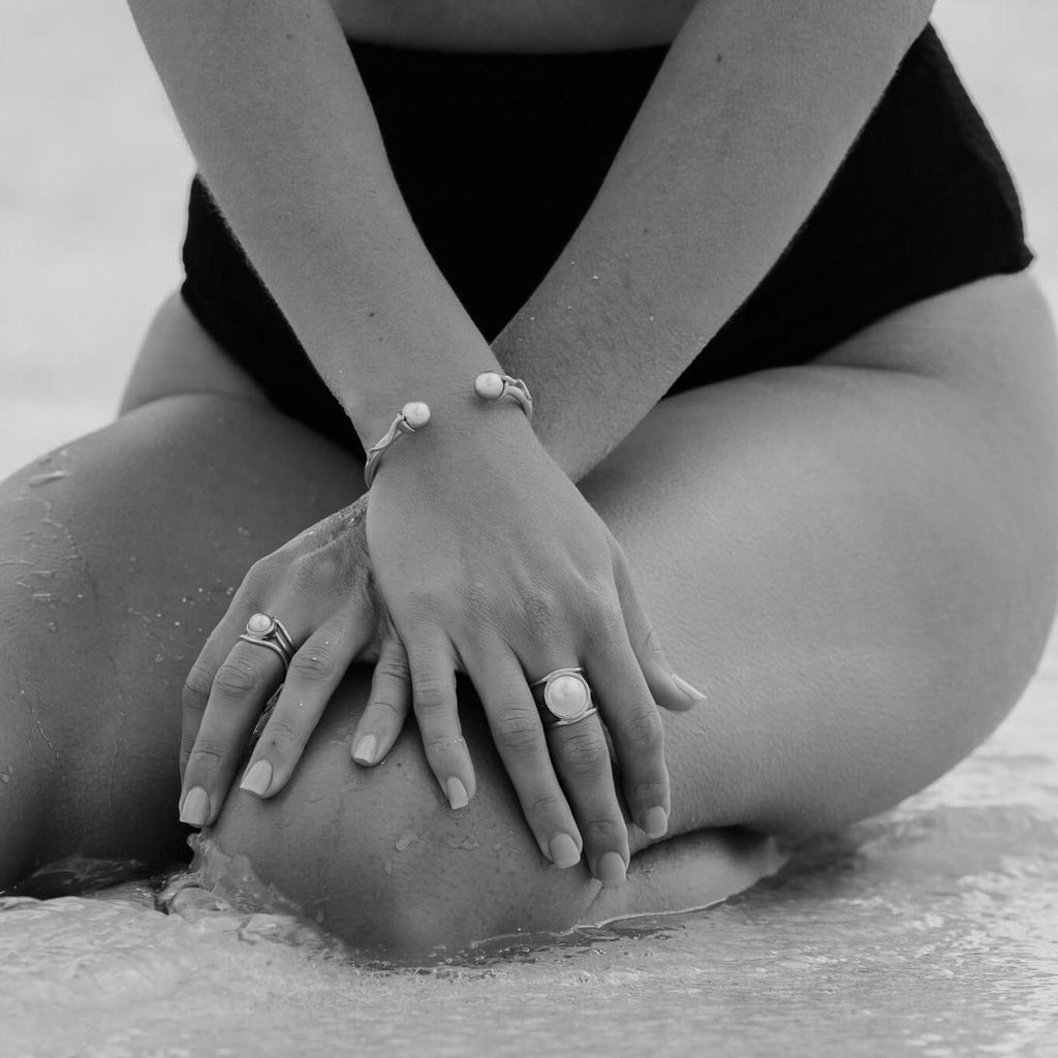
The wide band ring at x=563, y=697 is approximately two centimetres in width.
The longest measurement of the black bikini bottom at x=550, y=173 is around thirty-five centimetres.
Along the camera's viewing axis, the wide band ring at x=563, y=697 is seventy-six centimetres out.
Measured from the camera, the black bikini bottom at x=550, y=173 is ninety-eight centimetres away.
